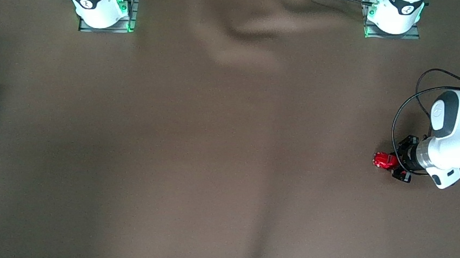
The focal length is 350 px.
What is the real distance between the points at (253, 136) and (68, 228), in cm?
61.4
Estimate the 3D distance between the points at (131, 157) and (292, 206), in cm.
52.0
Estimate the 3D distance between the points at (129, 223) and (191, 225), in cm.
18.2
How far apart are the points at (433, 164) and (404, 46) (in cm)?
56.8
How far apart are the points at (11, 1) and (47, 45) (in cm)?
25.0
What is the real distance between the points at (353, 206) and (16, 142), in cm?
106.8
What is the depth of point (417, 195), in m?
1.063
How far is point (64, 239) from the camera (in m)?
1.021
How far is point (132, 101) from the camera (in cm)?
116.4
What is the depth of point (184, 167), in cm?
109.2
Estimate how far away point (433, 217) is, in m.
1.042
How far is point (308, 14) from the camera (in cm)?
124.6
